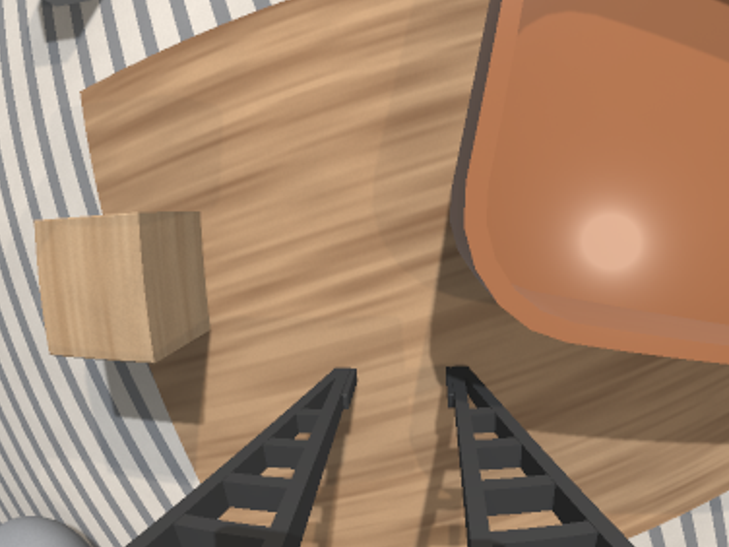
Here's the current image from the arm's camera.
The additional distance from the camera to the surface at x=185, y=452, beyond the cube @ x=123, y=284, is 4.7 cm.
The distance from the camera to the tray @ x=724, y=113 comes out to 12.2 cm.
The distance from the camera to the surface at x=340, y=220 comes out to 14.3 cm.
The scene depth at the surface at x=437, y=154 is 13.7 cm.
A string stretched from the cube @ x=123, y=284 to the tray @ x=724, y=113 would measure 18.5 cm.
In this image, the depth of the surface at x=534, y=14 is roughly 12.5 cm.
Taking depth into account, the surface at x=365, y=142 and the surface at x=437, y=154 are 2.1 cm apart.
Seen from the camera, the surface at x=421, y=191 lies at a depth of 13.9 cm.
